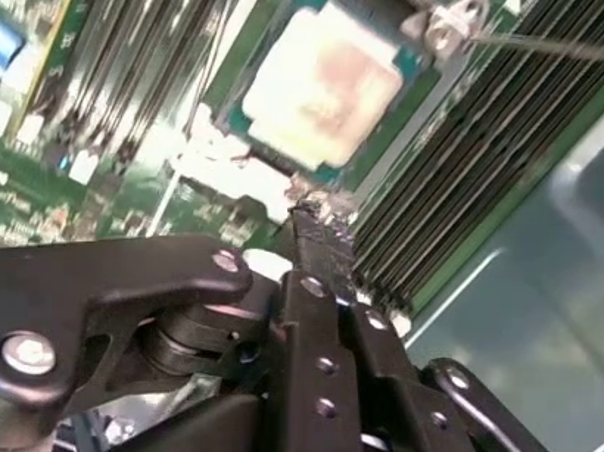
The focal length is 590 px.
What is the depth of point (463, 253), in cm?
23.5
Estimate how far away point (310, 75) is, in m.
0.191
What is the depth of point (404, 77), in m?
0.192
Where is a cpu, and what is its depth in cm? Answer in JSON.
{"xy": [323, 81], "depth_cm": 19.2}
